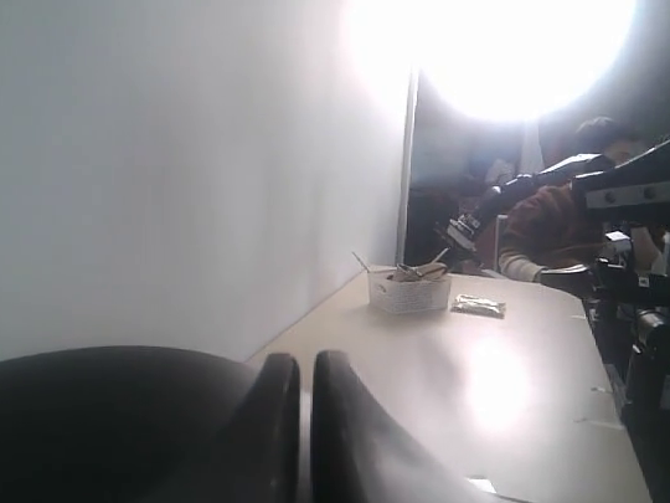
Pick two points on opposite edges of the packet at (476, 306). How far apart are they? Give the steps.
Actual span ≈ 11.8 cm
Endpoints: (453, 302), (504, 312)
Span in pixels = √((504 − 453)² + (312 − 302)²) = 52 px
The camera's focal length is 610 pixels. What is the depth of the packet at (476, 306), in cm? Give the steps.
Distance = focal length × actual span ÷ span in pixels = 610 × 11.8 ÷ 52 = 138.4 cm
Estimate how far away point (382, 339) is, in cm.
119.3
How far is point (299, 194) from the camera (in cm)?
121.1
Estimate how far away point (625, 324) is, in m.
1.165
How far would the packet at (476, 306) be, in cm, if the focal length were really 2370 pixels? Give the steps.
Distance = focal length × actual span ÷ span in pixels = 2370 × 11.8 ÷ 52 = 537.8 cm
